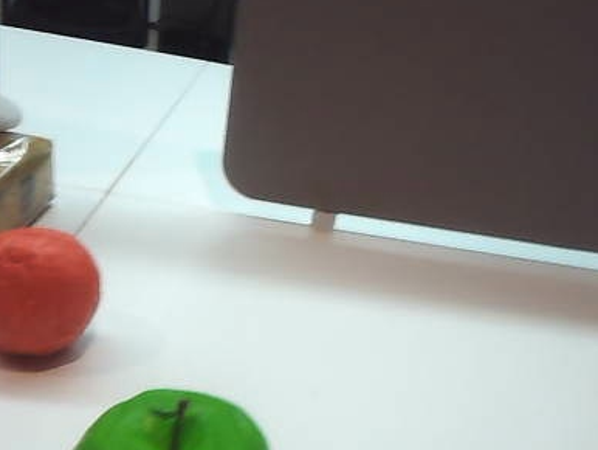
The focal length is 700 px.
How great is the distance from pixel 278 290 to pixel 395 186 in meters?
0.17

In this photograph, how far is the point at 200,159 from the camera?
80.3 cm

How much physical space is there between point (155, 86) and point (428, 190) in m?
0.57

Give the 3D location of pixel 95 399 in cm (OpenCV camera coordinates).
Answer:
(-11.1, 9.6, 38.9)

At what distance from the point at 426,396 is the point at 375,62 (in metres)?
0.30

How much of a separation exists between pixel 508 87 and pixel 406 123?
9.3 cm

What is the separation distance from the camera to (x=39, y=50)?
3.801ft

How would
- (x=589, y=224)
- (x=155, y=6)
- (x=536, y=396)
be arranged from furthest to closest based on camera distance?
1. (x=155, y=6)
2. (x=589, y=224)
3. (x=536, y=396)

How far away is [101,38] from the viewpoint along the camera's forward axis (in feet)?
9.77

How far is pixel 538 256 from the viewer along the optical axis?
0.70m

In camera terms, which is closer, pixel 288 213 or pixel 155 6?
pixel 288 213

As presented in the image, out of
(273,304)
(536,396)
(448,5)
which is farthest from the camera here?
(448,5)

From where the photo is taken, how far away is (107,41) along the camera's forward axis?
9.786 ft

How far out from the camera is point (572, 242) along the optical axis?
2.184 ft

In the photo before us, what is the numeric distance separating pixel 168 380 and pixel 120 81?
745 millimetres

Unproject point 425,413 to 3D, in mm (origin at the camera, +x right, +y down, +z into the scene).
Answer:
(77, 115, 421)

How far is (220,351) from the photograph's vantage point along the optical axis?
451 mm

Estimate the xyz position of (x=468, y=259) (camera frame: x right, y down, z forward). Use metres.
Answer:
(0.162, 0.033, 0.660)

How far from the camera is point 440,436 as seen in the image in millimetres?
401

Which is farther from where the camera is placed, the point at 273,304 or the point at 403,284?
the point at 403,284

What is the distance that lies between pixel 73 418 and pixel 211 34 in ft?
11.25

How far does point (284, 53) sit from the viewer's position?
1.981ft

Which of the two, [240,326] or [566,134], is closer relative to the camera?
[240,326]
